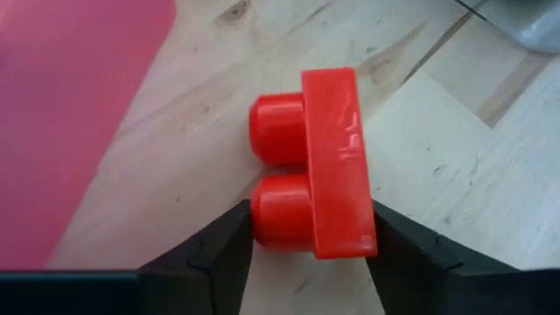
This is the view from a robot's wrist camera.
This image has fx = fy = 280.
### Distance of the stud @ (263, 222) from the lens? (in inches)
Its depth is about 3.6 in.

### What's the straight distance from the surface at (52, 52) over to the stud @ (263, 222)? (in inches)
About 5.0 in, straight-line.

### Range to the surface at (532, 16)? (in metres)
0.147 m from the camera.

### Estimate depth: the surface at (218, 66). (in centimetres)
Its depth is about 13.2 cm.

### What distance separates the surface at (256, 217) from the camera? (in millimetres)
Maybe 92 mm.

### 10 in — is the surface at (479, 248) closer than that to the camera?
yes

